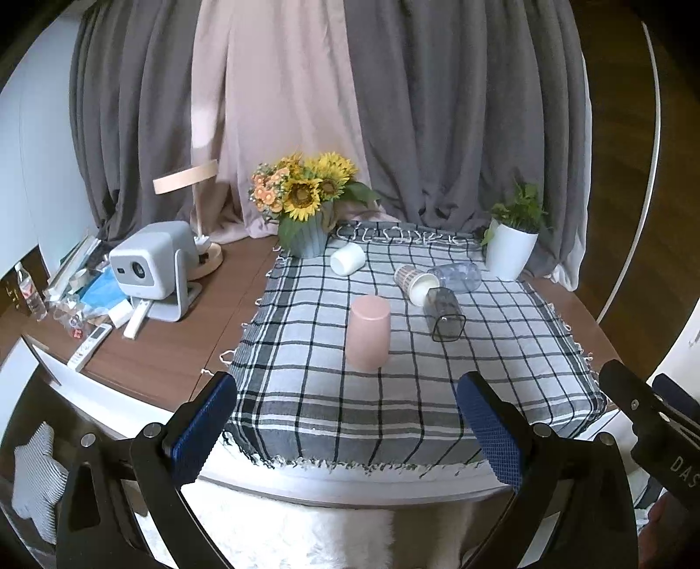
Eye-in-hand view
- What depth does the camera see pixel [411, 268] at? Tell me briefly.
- Along the camera's viewing axis, pixel [411, 268] is 573 mm out.
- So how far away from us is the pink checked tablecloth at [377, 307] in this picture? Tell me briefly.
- I can't spot any pink checked tablecloth.
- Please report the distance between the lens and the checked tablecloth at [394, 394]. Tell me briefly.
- The distance between the lens and the checked tablecloth at [394, 394] is 389 mm.
